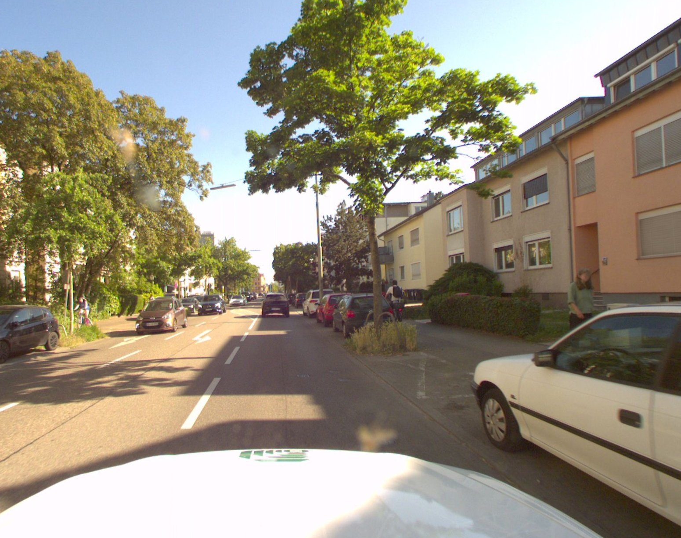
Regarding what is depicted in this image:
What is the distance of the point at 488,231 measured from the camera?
28.8 meters

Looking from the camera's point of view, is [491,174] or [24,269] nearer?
[491,174]

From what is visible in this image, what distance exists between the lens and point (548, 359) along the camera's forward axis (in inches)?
147

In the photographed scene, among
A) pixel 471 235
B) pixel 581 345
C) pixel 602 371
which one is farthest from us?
pixel 471 235

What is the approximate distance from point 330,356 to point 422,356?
2063mm

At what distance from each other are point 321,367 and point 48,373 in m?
5.90

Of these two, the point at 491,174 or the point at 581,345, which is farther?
the point at 491,174

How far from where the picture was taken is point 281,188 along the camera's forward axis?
1066 centimetres

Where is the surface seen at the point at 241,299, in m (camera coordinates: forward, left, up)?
(52.04, 12.68, -3.77)

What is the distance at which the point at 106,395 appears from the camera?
5.99m

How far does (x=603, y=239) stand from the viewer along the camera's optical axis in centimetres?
1949

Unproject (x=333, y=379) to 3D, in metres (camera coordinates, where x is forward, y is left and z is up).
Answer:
(7.55, 0.17, -1.93)

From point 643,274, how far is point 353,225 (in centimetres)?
3229

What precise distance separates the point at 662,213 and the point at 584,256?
422 centimetres

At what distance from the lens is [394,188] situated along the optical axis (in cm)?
1070

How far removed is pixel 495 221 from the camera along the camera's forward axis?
2777 centimetres

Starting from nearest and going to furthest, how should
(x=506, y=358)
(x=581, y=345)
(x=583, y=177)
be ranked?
(x=581, y=345) → (x=506, y=358) → (x=583, y=177)

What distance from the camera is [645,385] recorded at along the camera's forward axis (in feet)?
9.15

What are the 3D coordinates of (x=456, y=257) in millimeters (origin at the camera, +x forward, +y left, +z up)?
(32618, -7981, 763)

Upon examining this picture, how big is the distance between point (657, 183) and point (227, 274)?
6267 cm

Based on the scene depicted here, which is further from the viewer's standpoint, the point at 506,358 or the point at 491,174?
the point at 491,174

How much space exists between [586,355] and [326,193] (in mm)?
11951

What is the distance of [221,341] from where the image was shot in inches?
527
